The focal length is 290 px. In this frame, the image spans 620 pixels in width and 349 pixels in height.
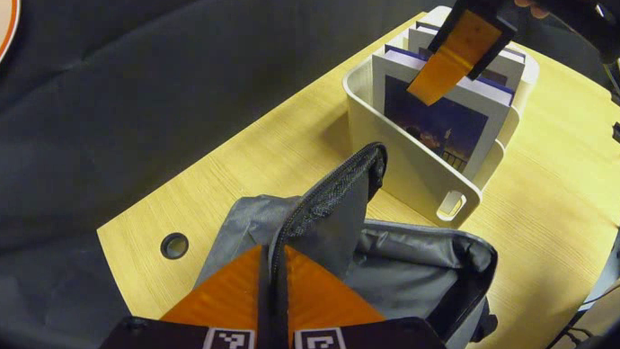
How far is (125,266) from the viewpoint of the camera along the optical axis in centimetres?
42.2

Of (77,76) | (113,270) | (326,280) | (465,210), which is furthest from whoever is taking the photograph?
(113,270)

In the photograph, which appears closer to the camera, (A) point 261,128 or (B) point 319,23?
(B) point 319,23

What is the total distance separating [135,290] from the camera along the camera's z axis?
394 mm

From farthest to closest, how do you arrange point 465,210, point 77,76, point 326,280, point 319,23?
point 319,23 → point 465,210 → point 77,76 → point 326,280

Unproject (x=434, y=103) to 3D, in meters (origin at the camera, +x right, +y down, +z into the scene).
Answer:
(0.142, -0.083, 0.291)

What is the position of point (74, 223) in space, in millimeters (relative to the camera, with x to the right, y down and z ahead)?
(-429, 127, 400)

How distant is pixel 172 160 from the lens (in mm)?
484

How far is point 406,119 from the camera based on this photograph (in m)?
0.345

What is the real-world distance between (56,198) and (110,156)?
13.3 cm

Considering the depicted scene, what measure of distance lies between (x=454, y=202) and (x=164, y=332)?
0.378 meters

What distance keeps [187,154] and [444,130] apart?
436mm

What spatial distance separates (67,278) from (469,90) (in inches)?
31.72

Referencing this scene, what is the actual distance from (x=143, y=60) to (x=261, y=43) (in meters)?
0.207

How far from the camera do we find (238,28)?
0.367m

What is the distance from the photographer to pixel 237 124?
54.9 centimetres

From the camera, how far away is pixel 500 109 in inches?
9.06

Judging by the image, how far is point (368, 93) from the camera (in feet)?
1.361

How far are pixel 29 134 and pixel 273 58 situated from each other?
42.7cm

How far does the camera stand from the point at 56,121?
9.92 inches

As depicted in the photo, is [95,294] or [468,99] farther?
[95,294]

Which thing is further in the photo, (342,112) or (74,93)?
(342,112)

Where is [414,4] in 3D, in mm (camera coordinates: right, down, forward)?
(357, -574, 713)
